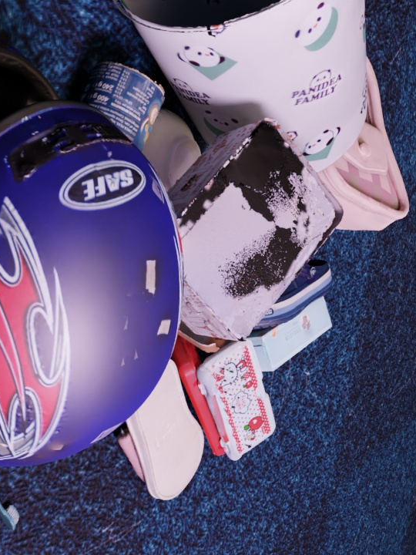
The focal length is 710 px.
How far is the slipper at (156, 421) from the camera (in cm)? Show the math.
Edge pixels: (171, 360), (161, 499)
True size parallel to the image plane ≈ 17.3 cm
Size in the image = sqrt((171 - 161)^2 + (499 - 360)^2) = 139 px
Depth = focal length * true size / size in the image = 710 * 17.3 / 139 = 88.4 cm
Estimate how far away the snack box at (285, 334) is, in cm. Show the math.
Edge pixels: (256, 355), (330, 316)
True size parallel to the image plane ≈ 11.6 cm
Size in the image = sqrt((330 - 256)^2 + (355 - 316)^2) = 84 px
Depth = focal length * true size / size in the image = 710 * 11.6 / 84 = 98.0 cm
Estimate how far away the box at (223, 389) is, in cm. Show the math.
Edge pixels: (181, 333), (233, 460)
True size parallel to the image plane ≈ 17.8 cm
Size in the image = sqrt((233 - 181)^2 + (460 - 333)^2) = 137 px
Depth = focal length * true size / size in the image = 710 * 17.8 / 137 = 92.2 cm
